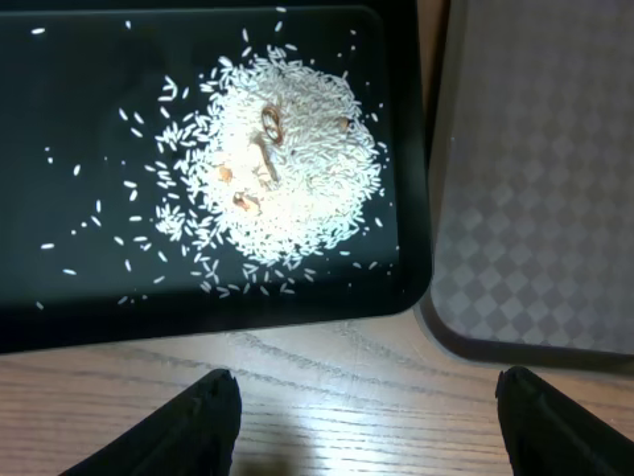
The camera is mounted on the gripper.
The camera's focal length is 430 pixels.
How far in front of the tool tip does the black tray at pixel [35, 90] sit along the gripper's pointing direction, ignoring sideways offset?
The approach depth from the fingertips to the black tray at pixel [35, 90] is about 0.179 m.

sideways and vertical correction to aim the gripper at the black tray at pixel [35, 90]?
The end effector points straight at the black tray at pixel [35, 90] after shifting 0.185 m to the left and 0.042 m up.

